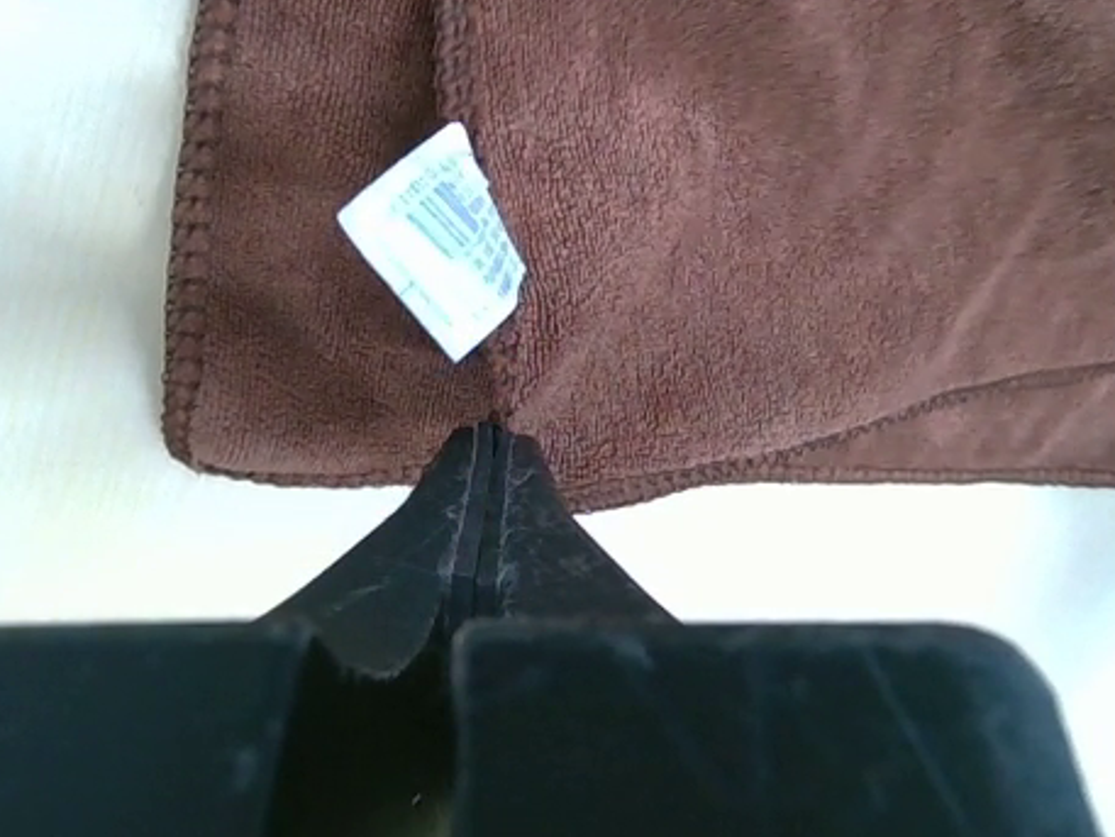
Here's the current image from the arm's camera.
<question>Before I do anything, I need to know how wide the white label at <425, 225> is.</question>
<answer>2.2 centimeters.</answer>
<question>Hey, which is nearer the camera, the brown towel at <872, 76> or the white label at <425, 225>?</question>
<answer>The white label.</answer>
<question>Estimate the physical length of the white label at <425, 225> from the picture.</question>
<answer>3.2 centimeters.</answer>
